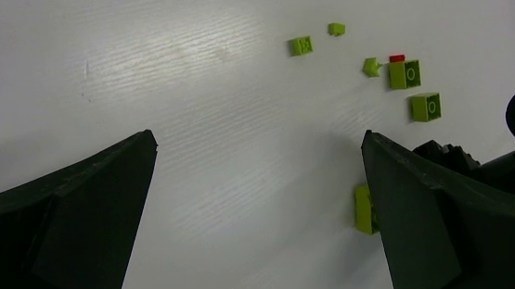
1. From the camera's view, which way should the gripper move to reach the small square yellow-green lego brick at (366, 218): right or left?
right
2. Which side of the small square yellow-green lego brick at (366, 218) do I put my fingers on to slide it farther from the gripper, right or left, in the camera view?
left
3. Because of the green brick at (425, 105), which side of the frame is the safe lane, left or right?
left
